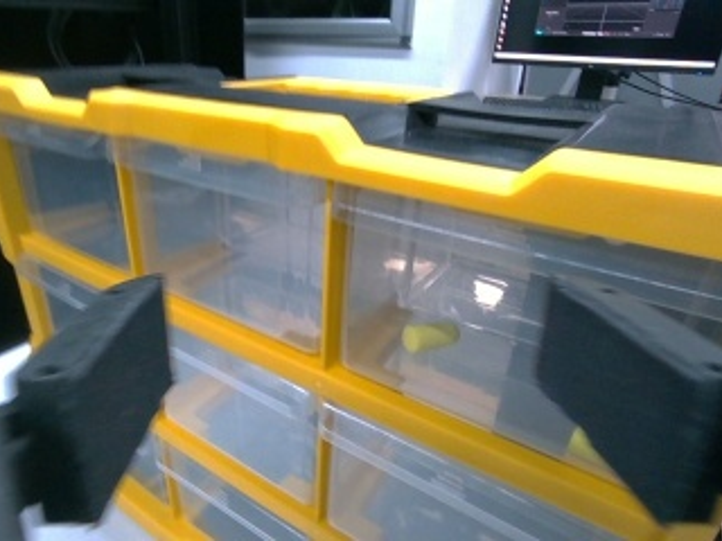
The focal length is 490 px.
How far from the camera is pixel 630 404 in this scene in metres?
0.080

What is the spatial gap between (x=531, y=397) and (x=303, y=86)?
220 mm

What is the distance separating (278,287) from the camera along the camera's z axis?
0.203 metres

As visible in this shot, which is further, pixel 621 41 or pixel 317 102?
pixel 621 41

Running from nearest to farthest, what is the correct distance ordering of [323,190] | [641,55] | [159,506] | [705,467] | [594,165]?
[705,467] → [594,165] → [323,190] → [159,506] → [641,55]

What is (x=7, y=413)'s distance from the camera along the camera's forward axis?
2.34 inches

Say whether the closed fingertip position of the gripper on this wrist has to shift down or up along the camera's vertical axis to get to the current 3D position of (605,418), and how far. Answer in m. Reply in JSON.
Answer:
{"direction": "down", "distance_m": 0.018}

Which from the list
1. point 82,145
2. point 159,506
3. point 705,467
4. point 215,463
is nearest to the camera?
point 705,467

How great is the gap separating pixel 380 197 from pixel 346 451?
122mm

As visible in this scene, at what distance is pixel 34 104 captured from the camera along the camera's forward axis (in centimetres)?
23.1

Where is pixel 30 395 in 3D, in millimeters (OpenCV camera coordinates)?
(-43, 16, 59)

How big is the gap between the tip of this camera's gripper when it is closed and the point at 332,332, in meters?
0.084

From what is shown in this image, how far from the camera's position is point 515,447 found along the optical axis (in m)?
0.171

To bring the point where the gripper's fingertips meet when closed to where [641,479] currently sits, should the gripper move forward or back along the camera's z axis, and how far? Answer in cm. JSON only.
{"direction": "back", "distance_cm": 3.4}

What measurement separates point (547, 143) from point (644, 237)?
6.6cm

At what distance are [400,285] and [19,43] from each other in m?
1.346

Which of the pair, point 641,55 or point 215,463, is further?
point 641,55

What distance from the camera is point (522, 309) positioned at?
154mm

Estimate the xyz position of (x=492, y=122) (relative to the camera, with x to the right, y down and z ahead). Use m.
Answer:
(0.049, -0.055, 0.189)

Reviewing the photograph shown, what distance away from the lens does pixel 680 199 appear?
0.112 metres

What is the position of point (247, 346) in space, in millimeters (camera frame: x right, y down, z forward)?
(-52, 34, 218)

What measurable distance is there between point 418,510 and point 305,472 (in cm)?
6.2

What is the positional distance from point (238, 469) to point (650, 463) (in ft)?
0.768

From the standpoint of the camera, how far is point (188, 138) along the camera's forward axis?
0.186 m

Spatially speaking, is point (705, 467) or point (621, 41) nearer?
point (705, 467)

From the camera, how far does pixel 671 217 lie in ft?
0.375

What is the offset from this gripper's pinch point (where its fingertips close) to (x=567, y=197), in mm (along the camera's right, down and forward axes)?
(52, -24, 10)
